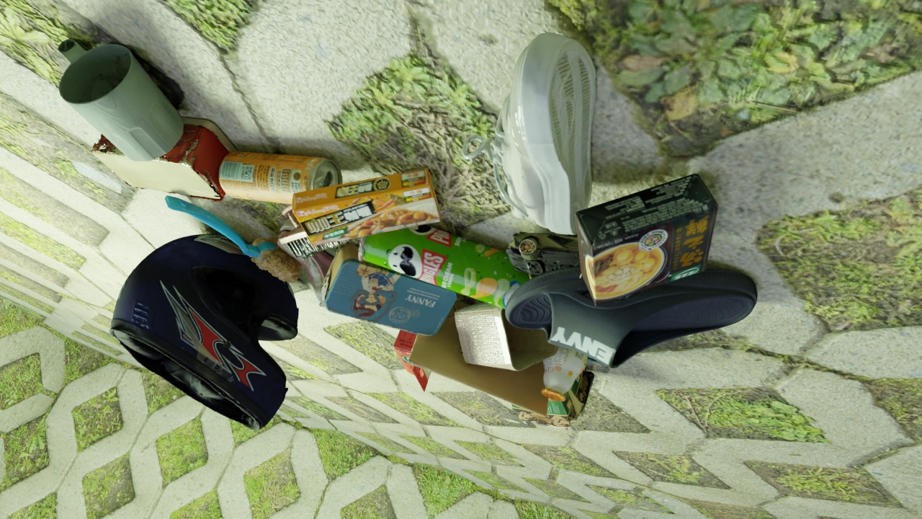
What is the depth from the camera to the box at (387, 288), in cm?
90.5
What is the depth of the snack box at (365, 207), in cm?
74.1
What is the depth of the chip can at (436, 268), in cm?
81.5
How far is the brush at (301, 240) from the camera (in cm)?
85.8
